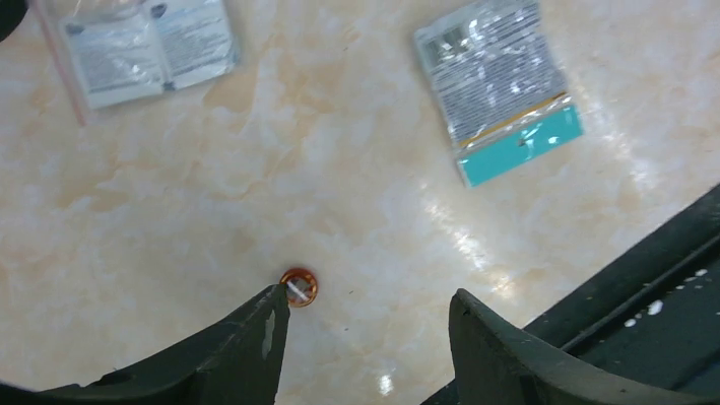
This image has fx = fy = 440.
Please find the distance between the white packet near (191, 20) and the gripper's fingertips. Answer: 20.9 centimetres
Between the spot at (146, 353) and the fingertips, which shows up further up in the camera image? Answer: the fingertips
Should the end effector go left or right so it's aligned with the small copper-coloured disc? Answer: left
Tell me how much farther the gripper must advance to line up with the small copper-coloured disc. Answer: 8.7 centimetres
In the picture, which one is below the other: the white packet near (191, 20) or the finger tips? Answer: the finger tips
